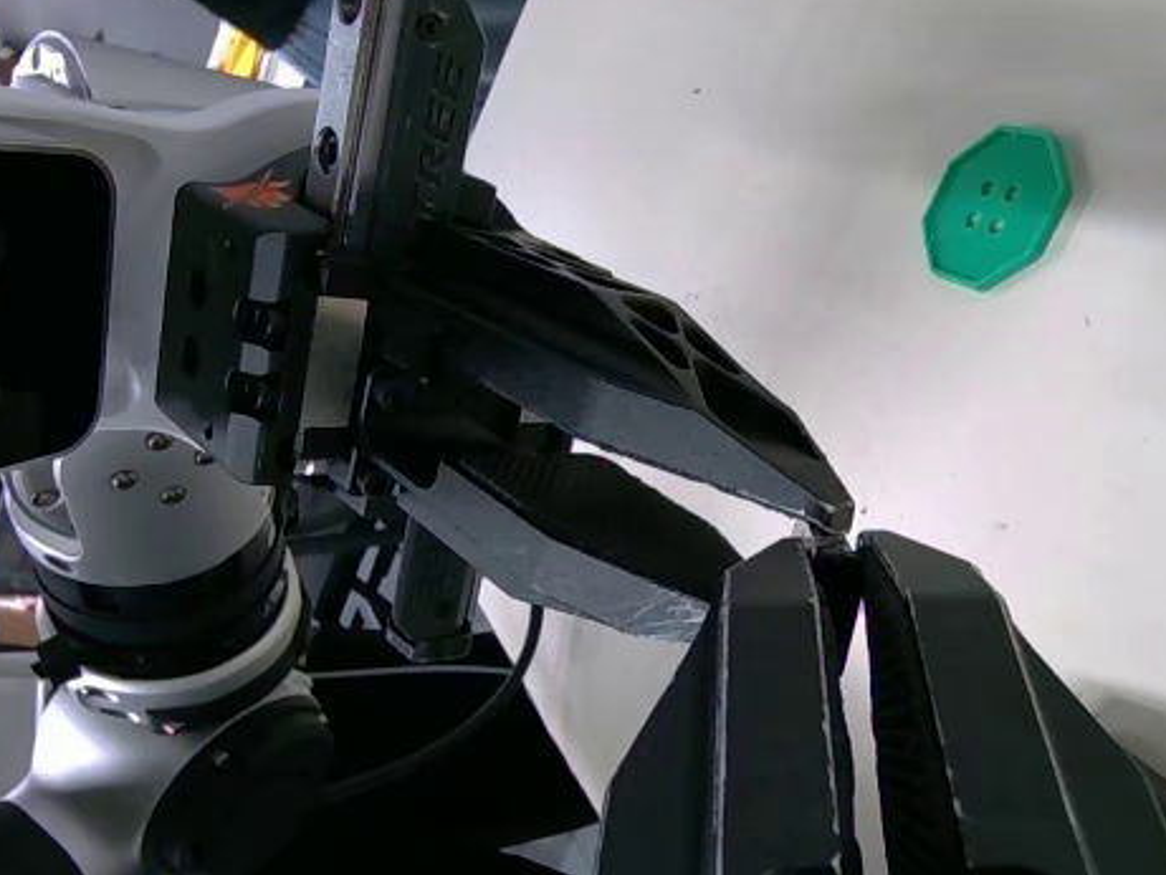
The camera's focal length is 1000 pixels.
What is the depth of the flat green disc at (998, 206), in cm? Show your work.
True size ≈ 4.5 cm
Edge pixels: (959, 284), (1038, 128)
Size in the image = √((1038 − 959)² + (284 − 128)²) = 175 px
Distance from the camera = focal length × true size ÷ size in the image = 1000 × 4.5 ÷ 175 = 25.7 cm
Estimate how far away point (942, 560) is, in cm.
9.0
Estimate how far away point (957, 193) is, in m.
0.28
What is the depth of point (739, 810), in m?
0.06
